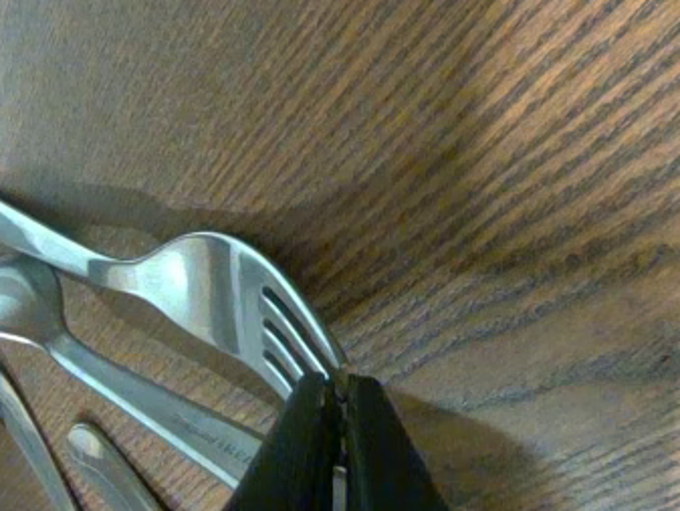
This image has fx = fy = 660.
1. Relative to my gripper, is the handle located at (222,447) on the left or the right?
left
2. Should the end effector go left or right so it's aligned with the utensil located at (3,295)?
left
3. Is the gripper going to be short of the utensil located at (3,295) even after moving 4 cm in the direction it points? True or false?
True.
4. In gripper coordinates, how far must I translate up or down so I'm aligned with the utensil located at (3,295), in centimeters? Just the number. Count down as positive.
3.1
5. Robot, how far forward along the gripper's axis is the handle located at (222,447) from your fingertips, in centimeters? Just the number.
3.2
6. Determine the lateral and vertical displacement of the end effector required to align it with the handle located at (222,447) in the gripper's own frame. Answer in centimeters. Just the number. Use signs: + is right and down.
[-2.5, 4.4]
